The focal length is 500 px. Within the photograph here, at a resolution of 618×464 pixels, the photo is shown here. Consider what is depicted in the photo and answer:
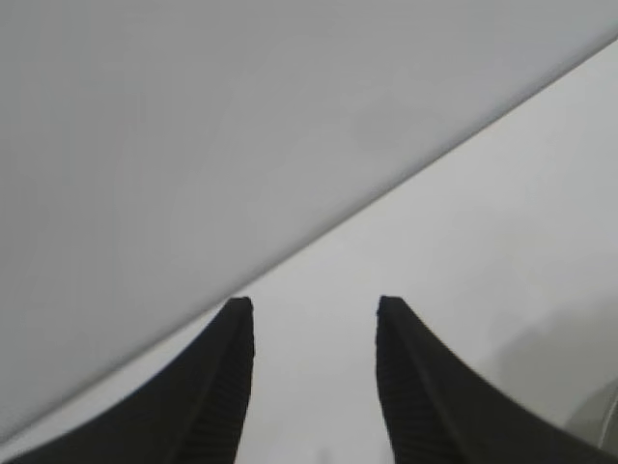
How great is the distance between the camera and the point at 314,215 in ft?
1.361

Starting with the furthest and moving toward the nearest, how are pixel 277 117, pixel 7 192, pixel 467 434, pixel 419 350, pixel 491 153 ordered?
1. pixel 491 153
2. pixel 277 117
3. pixel 7 192
4. pixel 419 350
5. pixel 467 434

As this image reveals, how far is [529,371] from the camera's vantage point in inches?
12.37

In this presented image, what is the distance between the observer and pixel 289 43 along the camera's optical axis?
29.6 cm

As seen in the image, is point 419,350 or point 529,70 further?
point 529,70

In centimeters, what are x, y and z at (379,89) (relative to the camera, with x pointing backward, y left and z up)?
(-37.0, -4.8, 9.6)

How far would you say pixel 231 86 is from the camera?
29.6cm

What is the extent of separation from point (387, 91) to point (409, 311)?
11.40 inches

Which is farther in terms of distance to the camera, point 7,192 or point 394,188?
point 394,188

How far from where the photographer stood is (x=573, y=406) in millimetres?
297

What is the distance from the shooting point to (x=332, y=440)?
323 mm

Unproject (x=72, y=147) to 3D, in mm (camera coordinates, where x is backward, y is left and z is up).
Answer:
(-267, 129, 38)

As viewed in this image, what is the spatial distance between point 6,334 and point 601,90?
19.71 inches

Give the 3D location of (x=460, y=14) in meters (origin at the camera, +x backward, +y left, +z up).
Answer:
(-0.363, -0.105, 0.148)

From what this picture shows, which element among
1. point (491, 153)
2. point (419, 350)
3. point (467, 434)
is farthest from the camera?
point (491, 153)

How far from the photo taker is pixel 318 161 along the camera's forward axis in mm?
381

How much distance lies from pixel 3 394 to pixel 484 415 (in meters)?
0.392

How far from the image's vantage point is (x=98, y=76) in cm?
25.0

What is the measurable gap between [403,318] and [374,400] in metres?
0.245

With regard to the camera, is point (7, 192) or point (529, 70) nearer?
point (7, 192)

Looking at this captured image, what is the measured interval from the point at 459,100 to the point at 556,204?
116 millimetres

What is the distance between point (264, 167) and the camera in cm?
35.7

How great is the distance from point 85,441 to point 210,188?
287 mm
